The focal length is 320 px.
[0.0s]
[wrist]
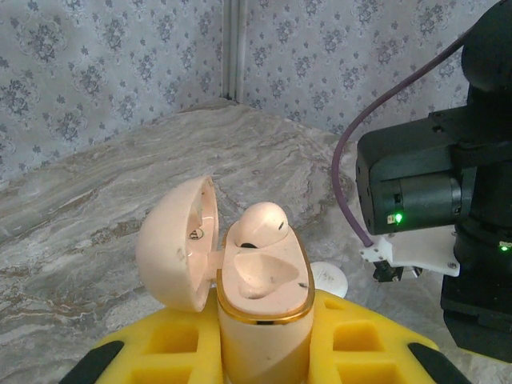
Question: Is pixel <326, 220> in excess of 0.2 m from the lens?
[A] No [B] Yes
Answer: B

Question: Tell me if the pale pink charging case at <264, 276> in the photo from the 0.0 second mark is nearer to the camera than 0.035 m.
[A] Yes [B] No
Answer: B

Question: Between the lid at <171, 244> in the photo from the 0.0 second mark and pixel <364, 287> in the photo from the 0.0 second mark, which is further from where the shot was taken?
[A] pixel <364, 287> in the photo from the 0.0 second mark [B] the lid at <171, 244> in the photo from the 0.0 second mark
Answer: A

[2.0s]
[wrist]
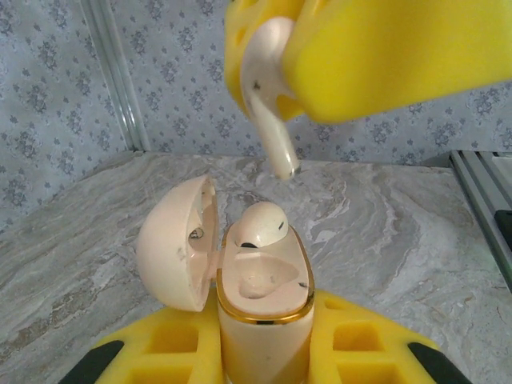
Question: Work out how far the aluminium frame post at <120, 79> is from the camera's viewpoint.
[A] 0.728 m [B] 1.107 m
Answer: A

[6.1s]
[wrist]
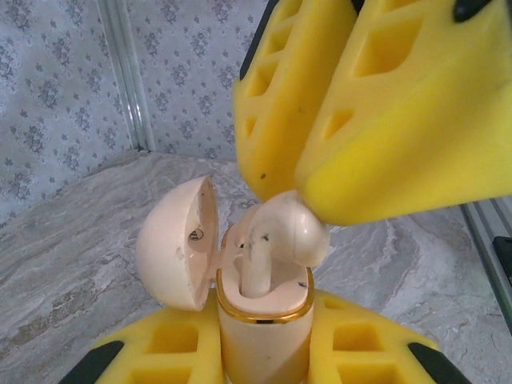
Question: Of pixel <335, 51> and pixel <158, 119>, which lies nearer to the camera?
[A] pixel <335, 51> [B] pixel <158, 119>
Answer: A

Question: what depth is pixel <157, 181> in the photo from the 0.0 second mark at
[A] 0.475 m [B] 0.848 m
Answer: A

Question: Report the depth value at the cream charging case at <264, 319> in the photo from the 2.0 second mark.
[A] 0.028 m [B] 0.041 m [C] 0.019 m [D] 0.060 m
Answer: D

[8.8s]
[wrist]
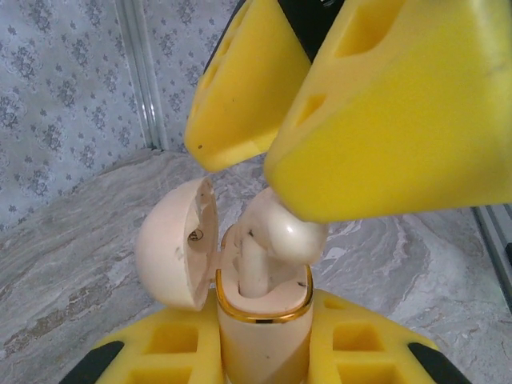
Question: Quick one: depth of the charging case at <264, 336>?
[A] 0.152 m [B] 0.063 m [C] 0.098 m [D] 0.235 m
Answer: B

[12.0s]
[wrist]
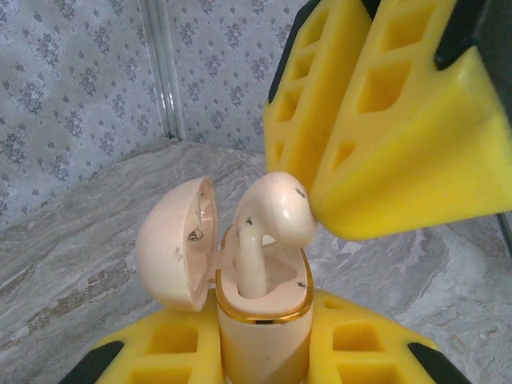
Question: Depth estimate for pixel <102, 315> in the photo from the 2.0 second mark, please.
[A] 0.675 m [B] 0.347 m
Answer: B

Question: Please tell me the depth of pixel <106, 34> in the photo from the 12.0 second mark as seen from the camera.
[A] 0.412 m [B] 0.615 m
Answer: B

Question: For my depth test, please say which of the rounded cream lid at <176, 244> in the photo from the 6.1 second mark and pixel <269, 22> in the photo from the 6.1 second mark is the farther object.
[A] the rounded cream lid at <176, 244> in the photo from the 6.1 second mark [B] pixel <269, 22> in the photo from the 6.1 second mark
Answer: B

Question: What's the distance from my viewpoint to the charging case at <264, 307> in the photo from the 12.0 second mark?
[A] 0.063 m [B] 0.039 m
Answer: A

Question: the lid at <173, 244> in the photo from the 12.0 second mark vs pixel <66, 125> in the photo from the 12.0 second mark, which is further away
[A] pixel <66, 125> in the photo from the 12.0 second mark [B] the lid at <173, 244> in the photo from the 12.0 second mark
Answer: A

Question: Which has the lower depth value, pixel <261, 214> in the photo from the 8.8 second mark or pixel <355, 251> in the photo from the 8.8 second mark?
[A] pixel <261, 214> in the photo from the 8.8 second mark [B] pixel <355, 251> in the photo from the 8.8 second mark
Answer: A

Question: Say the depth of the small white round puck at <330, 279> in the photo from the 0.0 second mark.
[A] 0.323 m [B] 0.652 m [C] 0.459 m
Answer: A

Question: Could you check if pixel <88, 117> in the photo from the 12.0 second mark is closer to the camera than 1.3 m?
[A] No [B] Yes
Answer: B

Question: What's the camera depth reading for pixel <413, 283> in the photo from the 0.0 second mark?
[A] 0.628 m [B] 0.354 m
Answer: B

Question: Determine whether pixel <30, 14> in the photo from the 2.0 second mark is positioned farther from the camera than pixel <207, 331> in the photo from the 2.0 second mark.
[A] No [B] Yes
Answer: B

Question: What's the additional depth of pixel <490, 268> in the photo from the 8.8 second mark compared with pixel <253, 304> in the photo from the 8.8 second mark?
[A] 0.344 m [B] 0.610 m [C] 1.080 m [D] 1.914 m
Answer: A

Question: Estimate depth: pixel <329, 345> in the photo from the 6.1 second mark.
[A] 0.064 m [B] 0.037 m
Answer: A

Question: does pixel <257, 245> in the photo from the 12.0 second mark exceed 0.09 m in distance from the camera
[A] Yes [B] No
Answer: B

